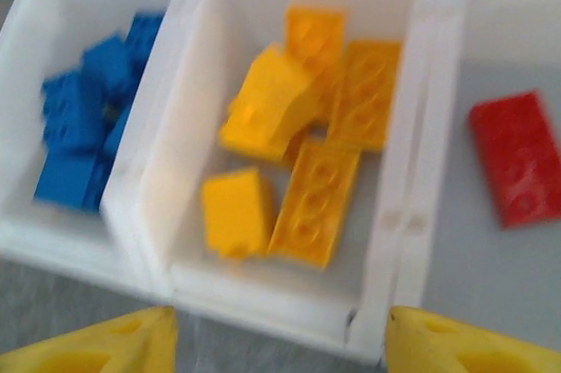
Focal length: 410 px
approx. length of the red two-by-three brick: 6.3 centimeters
